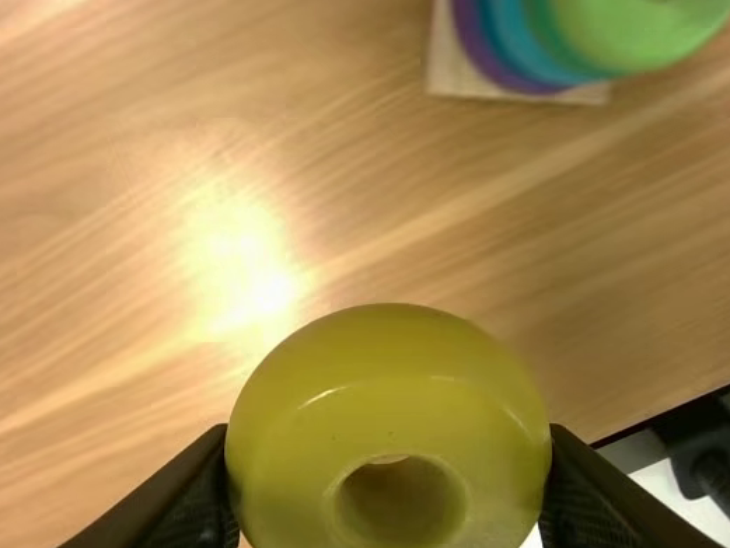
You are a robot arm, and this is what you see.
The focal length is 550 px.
The distance between the lens and the point at column 631, row 506 is 6.3 cm.
Of the point at column 428, row 512 and the point at column 24, row 199, the one farther from the camera is the point at column 24, row 199.
Looking at the point at column 376, row 358 and the point at column 657, row 35, the camera sits closer to the point at column 376, row 358.
The camera depth at the point at column 641, row 201 is 28.9 cm.
